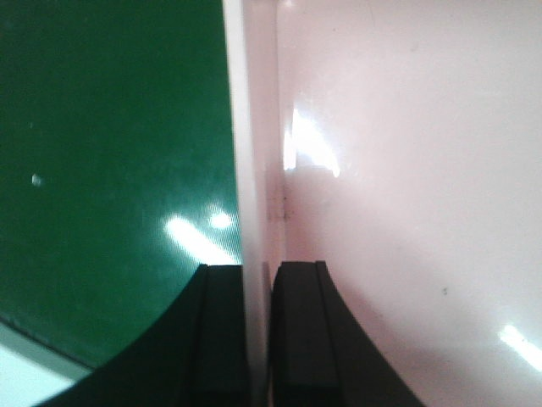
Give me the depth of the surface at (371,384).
It's 67 millimeters away.

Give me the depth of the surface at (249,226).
It's 112 millimeters away.

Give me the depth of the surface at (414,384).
It's 195 millimeters away.

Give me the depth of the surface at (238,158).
It's 129 millimeters away.

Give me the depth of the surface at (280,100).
It's 199 millimeters away.

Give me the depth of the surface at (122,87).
It's 315 millimeters away.

